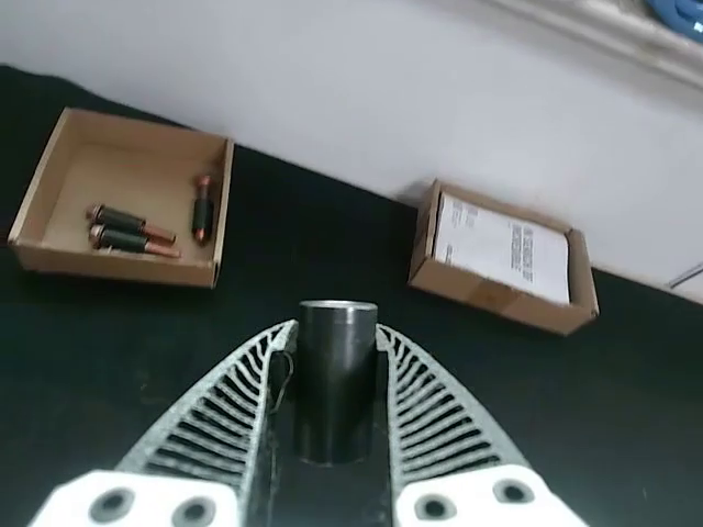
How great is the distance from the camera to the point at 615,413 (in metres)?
0.495

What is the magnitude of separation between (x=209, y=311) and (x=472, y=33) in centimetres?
33.7

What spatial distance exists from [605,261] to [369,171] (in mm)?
318

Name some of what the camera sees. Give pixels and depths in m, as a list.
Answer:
- sleeve (338,384): 0.119 m

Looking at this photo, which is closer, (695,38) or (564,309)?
(695,38)

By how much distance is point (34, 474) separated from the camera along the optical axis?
337 millimetres

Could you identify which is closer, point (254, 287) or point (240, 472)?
point (240, 472)

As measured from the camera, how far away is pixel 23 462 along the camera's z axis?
13.39 inches

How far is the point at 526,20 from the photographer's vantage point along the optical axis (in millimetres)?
423

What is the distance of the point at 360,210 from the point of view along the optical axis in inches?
22.58

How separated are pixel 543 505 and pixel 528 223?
1.705ft

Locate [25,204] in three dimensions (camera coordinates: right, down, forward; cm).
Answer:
(-26.7, -4.6, 41.7)

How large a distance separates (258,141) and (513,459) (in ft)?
1.713

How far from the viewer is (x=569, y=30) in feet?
1.338

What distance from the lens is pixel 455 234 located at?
0.517 m

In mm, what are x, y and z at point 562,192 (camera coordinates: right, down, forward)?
(239, -74, 553)

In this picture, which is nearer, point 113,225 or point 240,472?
point 240,472

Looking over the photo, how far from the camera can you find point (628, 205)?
21.88 inches
